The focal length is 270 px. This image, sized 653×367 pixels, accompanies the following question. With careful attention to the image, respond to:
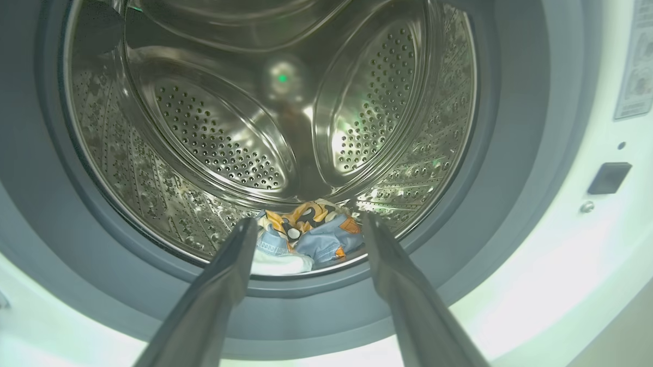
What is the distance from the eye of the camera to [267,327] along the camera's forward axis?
0.23 meters

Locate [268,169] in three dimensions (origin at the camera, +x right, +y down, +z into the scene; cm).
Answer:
(-11.8, -2.8, 54.6)

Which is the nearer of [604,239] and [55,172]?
[55,172]

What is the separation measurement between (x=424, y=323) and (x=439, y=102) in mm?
455

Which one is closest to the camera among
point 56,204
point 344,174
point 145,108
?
point 56,204

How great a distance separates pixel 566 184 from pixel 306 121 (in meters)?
0.39

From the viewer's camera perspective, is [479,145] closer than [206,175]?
Yes

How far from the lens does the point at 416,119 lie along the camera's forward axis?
505mm

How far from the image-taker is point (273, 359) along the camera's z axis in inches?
8.79

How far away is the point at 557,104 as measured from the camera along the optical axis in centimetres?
13.7

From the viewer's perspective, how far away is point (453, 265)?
8.34 inches

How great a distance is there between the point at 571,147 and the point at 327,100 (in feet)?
1.24

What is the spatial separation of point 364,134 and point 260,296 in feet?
1.22

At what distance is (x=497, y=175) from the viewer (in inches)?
7.27

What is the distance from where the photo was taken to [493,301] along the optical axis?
8.92 inches

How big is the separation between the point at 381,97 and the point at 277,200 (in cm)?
29.0

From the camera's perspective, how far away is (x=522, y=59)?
0.462 feet

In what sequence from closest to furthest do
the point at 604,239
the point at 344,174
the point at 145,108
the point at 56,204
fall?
1. the point at 56,204
2. the point at 604,239
3. the point at 145,108
4. the point at 344,174

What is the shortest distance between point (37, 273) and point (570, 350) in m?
0.44

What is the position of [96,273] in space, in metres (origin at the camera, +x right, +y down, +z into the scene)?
(-0.149, 0.058, 0.166)

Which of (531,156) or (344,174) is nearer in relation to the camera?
(531,156)

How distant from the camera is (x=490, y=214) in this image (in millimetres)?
190

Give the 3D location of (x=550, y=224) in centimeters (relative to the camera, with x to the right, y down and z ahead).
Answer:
(15.4, 2.8, 18.7)
